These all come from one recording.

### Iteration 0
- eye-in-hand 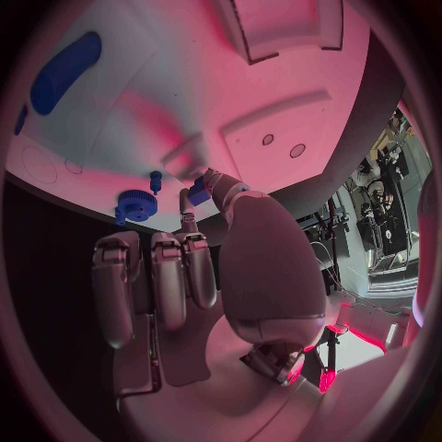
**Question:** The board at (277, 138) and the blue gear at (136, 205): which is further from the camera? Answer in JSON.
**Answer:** {"estimate": "blue gear"}

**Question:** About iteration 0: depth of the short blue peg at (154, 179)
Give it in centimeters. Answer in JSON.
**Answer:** {"estimate_cm": 13.1}

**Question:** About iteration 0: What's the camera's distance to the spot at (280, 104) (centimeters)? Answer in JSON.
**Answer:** {"estimate_cm": 8.3}


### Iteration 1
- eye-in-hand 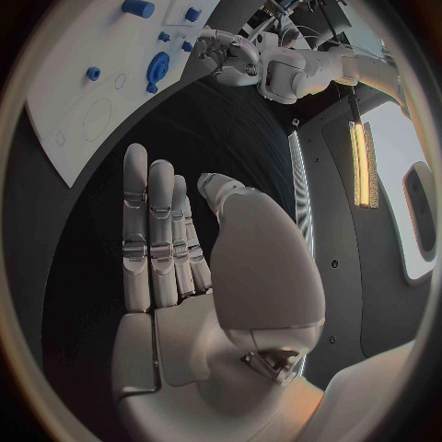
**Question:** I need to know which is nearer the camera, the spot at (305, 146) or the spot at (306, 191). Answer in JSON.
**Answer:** {"estimate": "spot at (306, 191)"}

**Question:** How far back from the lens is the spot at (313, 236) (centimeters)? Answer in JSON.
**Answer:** {"estimate_cm": 121.5}

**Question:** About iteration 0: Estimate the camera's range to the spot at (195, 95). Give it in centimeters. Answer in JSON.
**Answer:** {"estimate_cm": 7.4}

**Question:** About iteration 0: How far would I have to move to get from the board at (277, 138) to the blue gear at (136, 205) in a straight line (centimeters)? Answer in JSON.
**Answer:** {"estimate_cm": 18.9}

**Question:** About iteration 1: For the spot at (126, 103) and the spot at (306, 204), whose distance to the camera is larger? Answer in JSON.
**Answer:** {"estimate": "spot at (306, 204)"}

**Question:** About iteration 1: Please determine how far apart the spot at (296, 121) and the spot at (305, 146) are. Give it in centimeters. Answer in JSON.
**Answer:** {"estimate_cm": 69.1}

